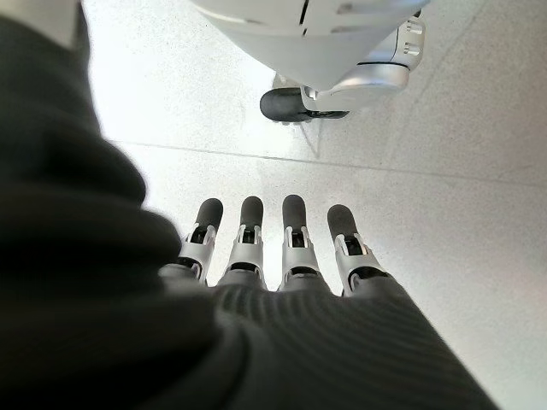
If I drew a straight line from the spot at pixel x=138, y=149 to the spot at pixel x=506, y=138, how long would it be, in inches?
28.6 in
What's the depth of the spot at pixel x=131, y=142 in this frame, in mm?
559 mm
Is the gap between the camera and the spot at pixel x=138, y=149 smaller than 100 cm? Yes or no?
yes
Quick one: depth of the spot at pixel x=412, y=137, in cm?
45.7 cm
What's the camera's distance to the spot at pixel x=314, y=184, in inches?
19.6 in
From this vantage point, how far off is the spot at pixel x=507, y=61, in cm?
43.4 cm
